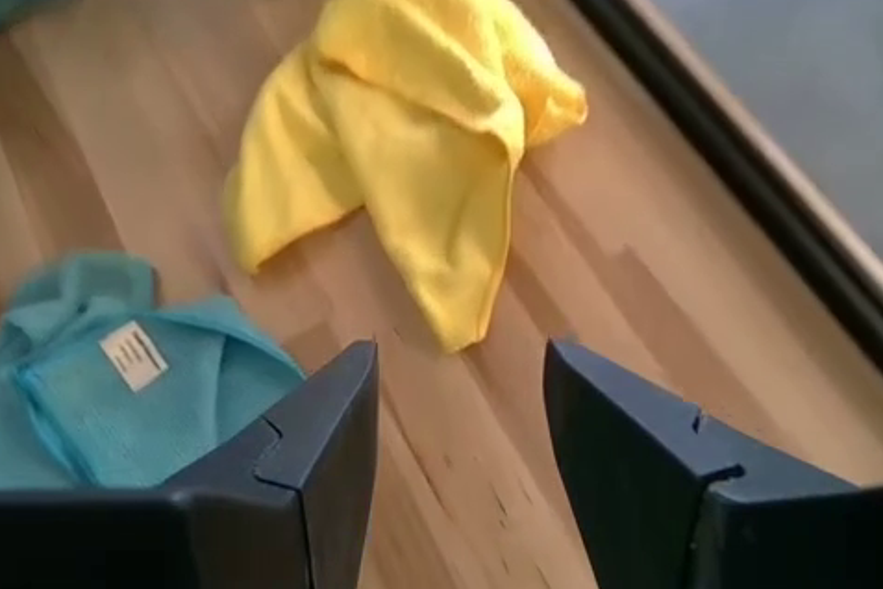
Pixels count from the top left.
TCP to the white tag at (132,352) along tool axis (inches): 6.7
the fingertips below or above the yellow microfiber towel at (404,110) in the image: below
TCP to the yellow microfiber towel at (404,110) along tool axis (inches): 10.2
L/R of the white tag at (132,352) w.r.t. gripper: left
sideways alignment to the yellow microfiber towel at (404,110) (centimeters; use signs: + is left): 1.7
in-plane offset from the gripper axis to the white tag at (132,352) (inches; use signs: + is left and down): (6.0, 3.6)
